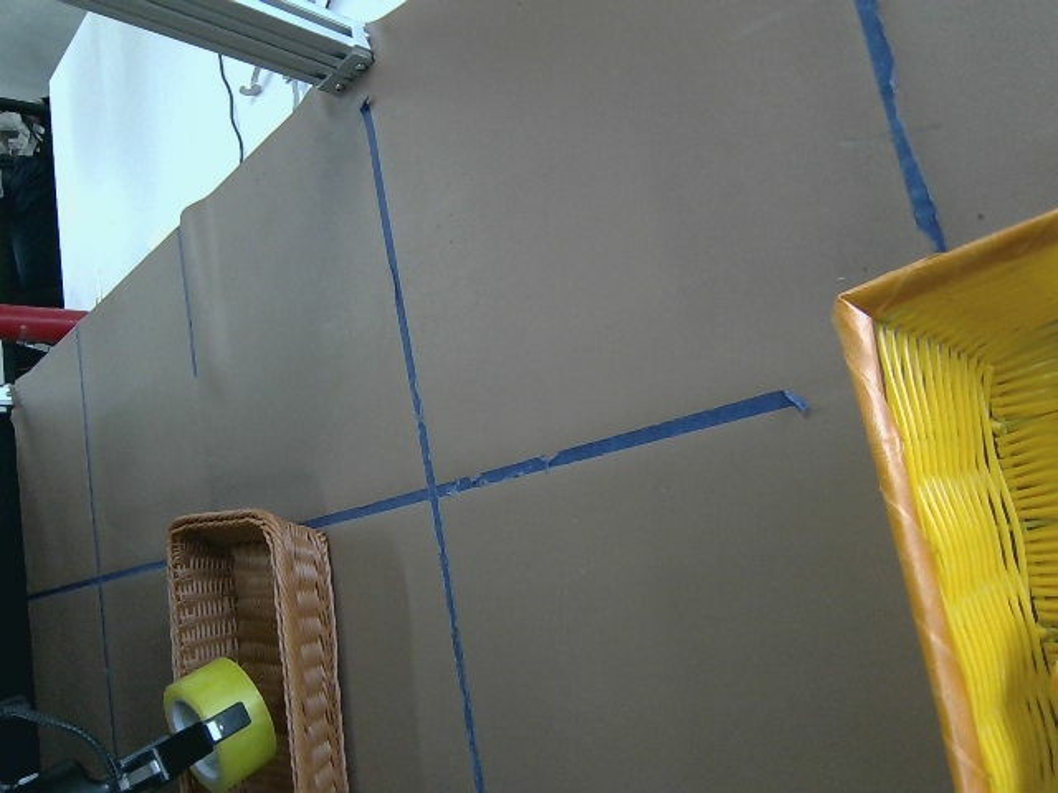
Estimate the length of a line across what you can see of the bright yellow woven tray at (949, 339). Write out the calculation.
Physical size ≈ 18.6 cm
Opposite edges: (946, 253), (946, 742)
Size in pixels = 742 - 253 = 489 px
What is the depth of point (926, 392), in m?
0.32
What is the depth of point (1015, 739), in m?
0.30
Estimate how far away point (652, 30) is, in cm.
47.1
